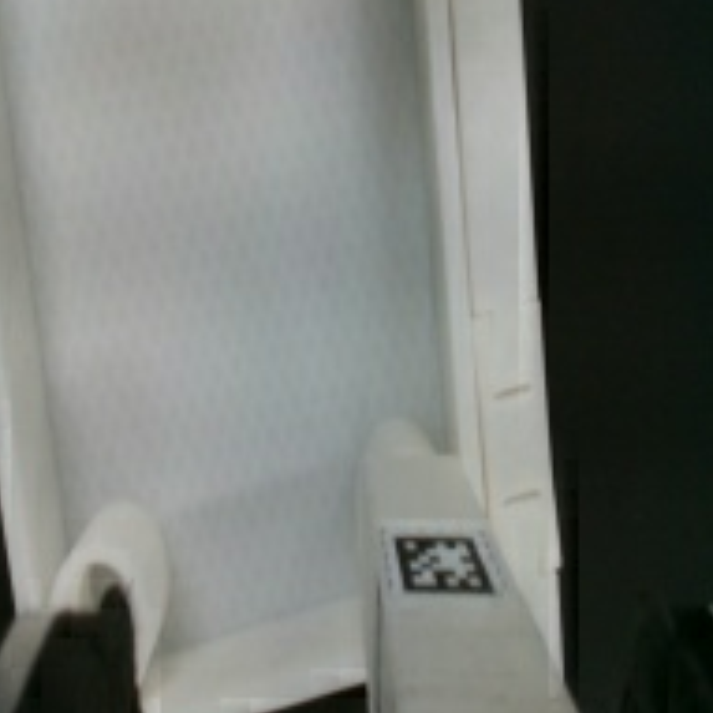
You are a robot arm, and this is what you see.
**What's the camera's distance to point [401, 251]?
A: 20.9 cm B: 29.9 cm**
A

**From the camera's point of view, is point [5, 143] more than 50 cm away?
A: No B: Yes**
A

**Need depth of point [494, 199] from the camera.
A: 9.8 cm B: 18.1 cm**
B

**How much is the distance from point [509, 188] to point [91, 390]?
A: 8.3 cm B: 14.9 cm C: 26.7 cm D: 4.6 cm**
B

